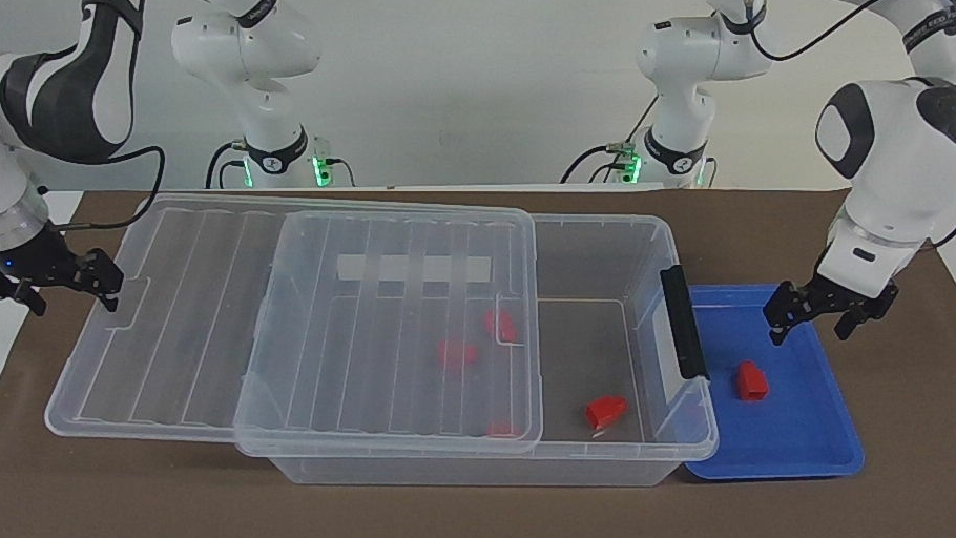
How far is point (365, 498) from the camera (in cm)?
89.4
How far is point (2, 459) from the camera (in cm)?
91.5
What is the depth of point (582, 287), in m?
1.11
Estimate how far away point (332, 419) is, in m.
0.76
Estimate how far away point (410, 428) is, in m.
0.76
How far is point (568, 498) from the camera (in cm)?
89.9
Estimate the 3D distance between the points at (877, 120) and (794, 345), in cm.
47.5
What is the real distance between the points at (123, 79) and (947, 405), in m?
1.21
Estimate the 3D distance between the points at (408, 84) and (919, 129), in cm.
140.0
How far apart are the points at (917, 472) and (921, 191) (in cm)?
51.3
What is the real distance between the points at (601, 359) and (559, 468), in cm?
20.0
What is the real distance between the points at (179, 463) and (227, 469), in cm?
7.1
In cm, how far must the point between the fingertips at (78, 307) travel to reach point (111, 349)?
9.3
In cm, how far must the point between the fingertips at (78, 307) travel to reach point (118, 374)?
12.9
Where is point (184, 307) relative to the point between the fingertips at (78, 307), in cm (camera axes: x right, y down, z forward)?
13.7, 0.0, 0.6
